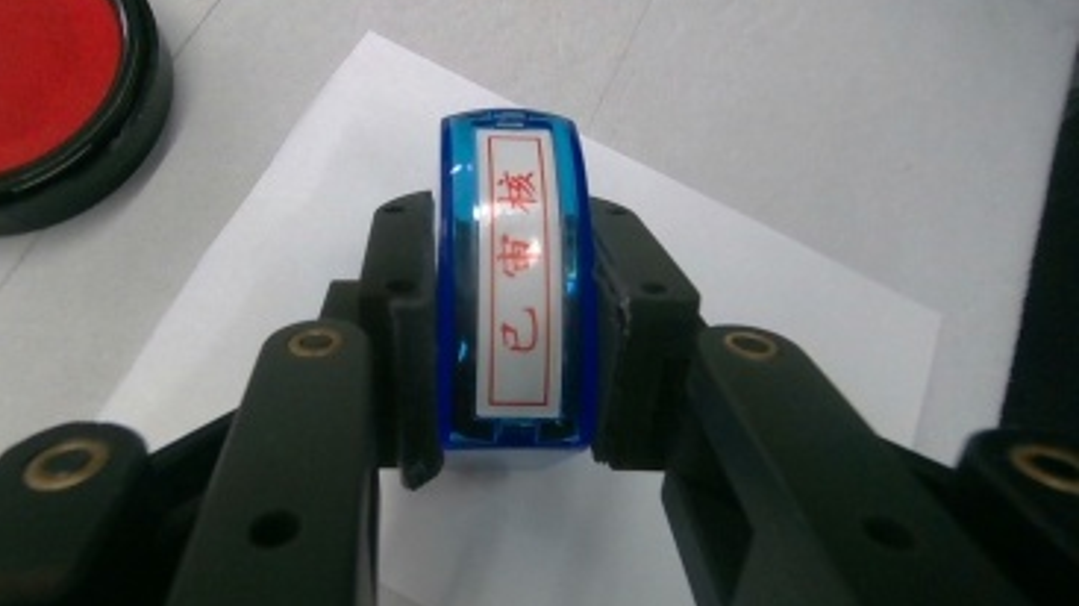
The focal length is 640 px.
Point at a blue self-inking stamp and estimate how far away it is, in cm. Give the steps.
Position in the image: (518, 325)
Edge pixels: (517, 110), (517, 445)
Size in pixels = 445 − 110 = 335 px
Physical size ≈ 5.3 cm
Depth = focal length × physical size / size in pixels = 640 × 5.3 / 335 = 10.1 cm
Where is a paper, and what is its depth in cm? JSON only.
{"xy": [530, 554], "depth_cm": 12.2}
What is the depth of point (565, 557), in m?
0.122
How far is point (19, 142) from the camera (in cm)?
12.3
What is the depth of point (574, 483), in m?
0.126
